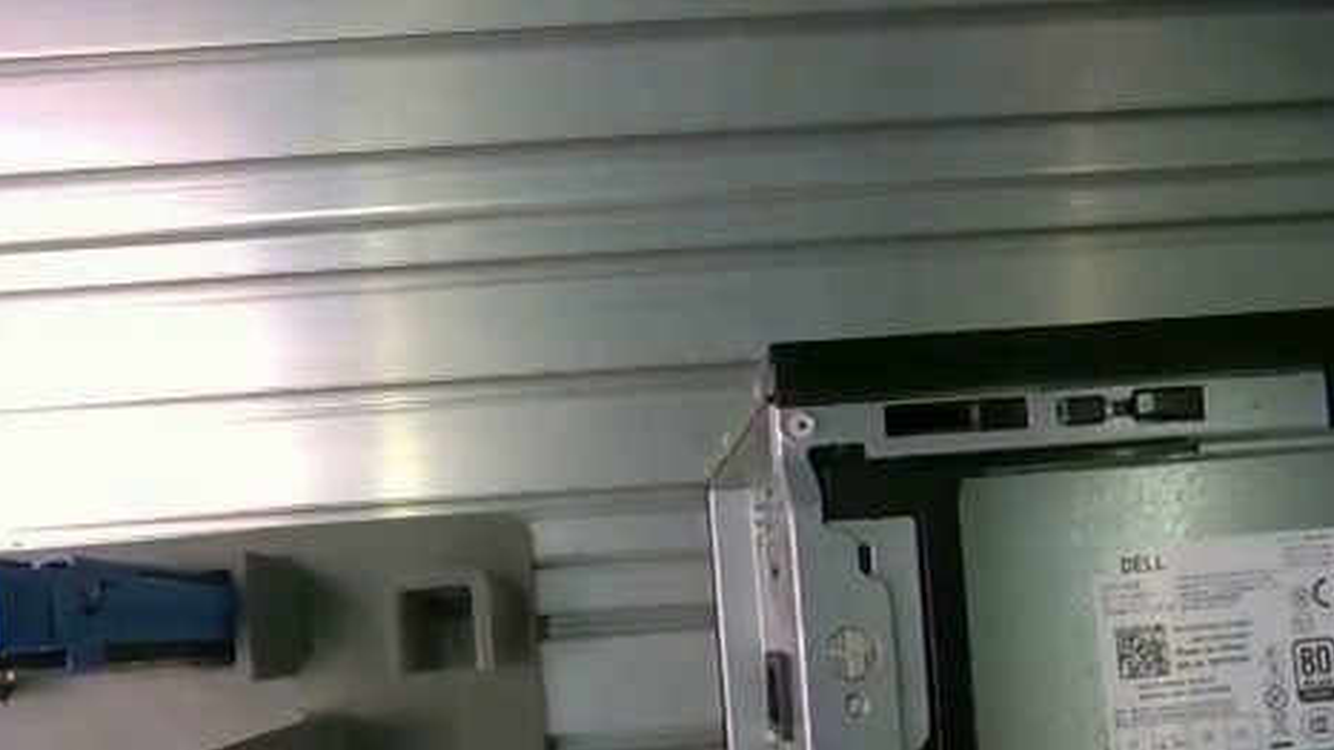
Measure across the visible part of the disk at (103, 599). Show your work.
True span ≈ 2.3 cm
Edges: (103, 562), (103, 668)
Span in the image = 668 − 562 = 106 px
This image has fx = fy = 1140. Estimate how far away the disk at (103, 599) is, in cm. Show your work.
Depth = focal length × true span / span in the image = 1140 × 2.3 / 106 = 24.7 cm
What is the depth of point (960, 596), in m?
0.205
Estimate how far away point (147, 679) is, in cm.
35.9
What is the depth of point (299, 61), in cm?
37.9
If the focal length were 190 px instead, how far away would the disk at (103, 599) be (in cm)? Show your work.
Depth = focal length × true span / span in the image = 190 × 2.3 / 106 = 4.1 cm
